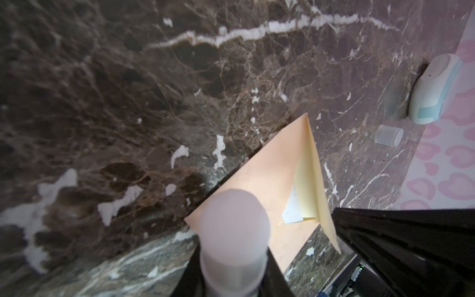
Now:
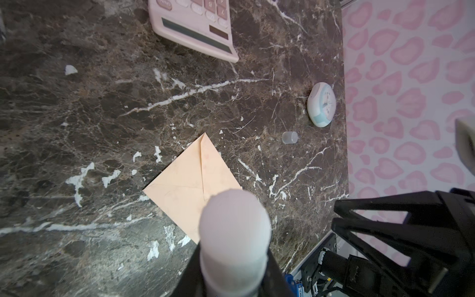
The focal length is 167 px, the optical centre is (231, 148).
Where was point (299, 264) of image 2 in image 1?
[333, 281]
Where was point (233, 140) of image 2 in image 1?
[328, 133]
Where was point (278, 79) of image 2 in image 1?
[407, 34]
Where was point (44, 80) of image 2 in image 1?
out of view
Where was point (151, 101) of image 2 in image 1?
[226, 23]
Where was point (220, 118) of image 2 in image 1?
[325, 91]
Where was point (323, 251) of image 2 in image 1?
[359, 267]
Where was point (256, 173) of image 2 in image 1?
[335, 184]
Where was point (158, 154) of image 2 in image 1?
[220, 152]
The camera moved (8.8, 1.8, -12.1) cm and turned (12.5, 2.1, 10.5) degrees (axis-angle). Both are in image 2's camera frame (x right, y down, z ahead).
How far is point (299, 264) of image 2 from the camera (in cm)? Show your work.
Match in image 1: (333, 281)
Lens distortion: small, but non-square pixels can throw off triangulation
Depth ~ 42.9 cm
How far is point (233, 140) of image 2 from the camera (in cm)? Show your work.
Match in image 1: (328, 133)
Lens distortion: small
Corrected for the turn = (328, 133) rotated by (-12.5, -2.1, -10.5) degrees = (318, 153)
Disparity in x = 318 - 233 = 85 px
Pixels from centre = 318 - 231 = 87 px
Depth = (focal length * move right - pixels from centre * move ahead) / disparity = (167 * 8.8 - 87 * (-12.1)) / 85 = (1469.6 - (-1052.7)) / 85 = 2522.3 / 85 = 29.7 cm
